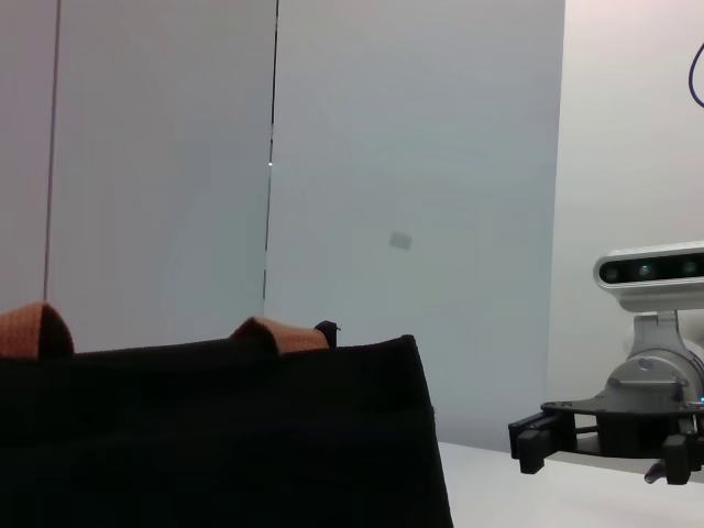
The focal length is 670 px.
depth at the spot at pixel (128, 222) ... 683 mm
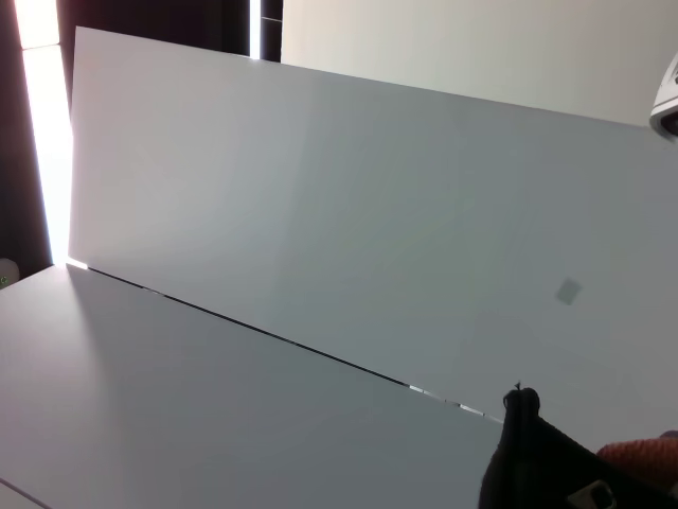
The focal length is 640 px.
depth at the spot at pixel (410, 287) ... 806 mm
